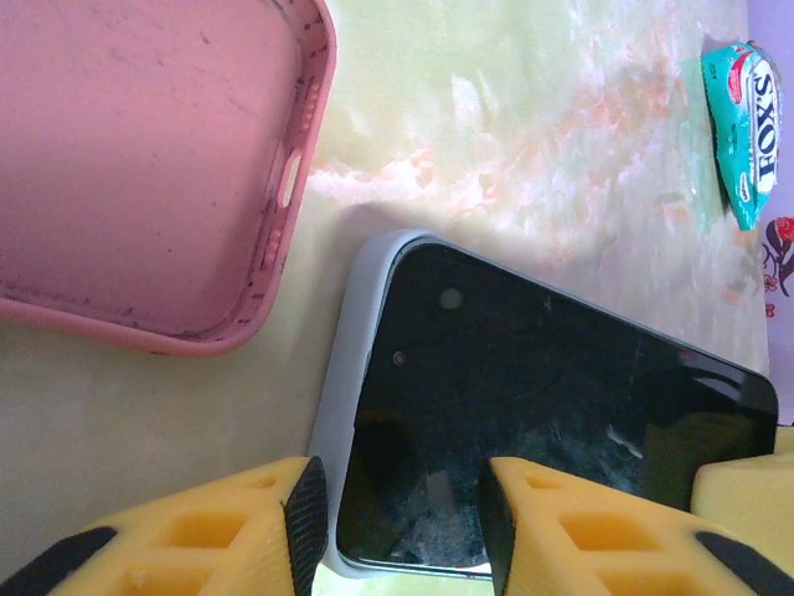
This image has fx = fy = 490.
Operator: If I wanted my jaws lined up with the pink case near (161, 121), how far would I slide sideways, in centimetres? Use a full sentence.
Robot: The sideways correction needed to align the end effector with the pink case near (161, 121) is 4 cm to the left.
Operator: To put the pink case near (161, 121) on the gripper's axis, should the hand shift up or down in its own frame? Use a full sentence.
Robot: To aim directly at the pink case near (161, 121), the end effector must shift, in its own frame, up.
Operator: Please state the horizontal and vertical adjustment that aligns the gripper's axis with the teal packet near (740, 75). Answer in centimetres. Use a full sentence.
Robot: The in-plane displacement from the gripper axis to the teal packet near (740, 75) amounts to 24 cm to the right and 4 cm up.
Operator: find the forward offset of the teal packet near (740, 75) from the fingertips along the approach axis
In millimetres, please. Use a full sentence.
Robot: The remaining forward travel before the fingers are even with the teal packet near (740, 75) is 317 mm.
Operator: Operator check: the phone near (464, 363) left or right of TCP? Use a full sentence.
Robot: To bring the tool in line with the phone near (464, 363), nudge it right.
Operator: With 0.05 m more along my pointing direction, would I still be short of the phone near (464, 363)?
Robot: No
